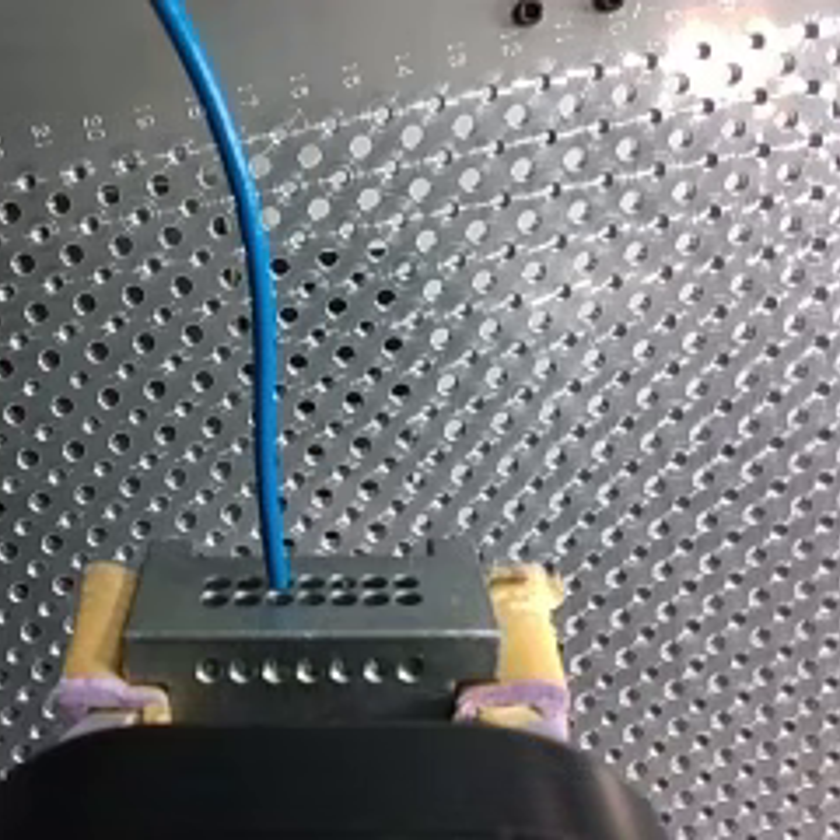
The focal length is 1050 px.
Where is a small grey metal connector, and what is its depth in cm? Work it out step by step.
Location: (309, 607)
Opposite edges: (117, 631), (495, 631)
Apparent size = 495 - 117 = 378 px
True size ≈ 4.0 cm
Distance from the camera = focal length · true size / apparent size = 1050 · 4.0 / 378 = 11.1 cm
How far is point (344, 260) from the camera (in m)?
0.420
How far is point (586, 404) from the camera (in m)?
0.438
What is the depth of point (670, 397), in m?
0.437
